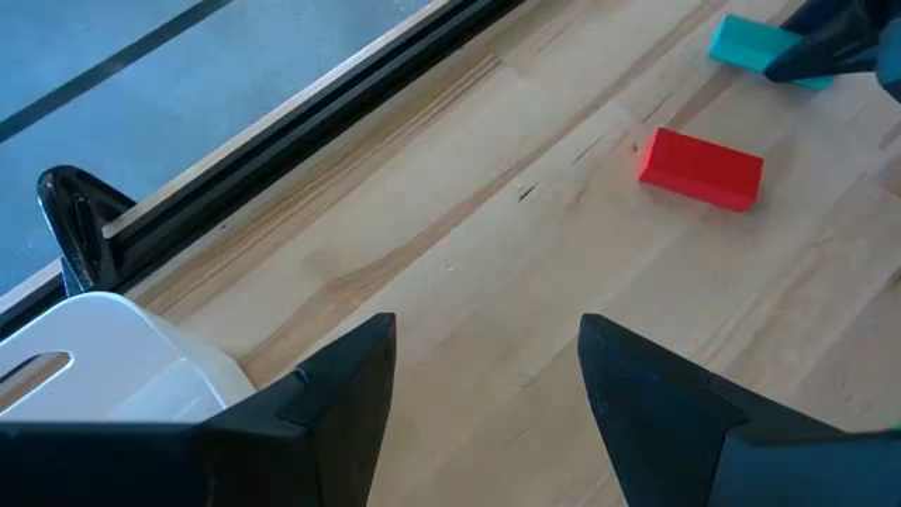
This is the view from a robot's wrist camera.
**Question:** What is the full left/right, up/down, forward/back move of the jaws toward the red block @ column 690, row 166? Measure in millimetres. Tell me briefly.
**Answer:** Travel 122 mm right, 16 mm up and 160 mm forward.

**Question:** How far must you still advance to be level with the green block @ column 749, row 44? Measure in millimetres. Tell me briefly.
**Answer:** 215 mm forward.

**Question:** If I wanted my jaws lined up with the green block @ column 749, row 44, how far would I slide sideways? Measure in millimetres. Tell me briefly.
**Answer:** 174 mm right or so.

